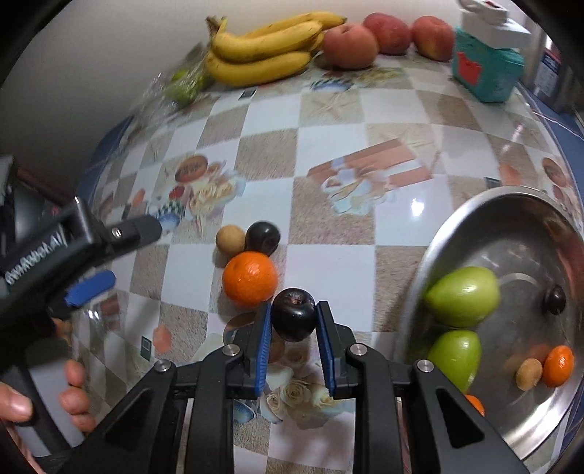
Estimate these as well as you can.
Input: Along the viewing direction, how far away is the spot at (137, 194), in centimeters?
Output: 26.6 cm
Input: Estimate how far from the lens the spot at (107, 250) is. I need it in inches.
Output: 3.1 in
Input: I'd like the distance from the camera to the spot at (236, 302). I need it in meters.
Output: 0.146 m
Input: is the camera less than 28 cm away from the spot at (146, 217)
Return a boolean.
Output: true
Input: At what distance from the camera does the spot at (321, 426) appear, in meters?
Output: 0.127 m
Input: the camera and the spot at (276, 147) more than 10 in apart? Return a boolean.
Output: false
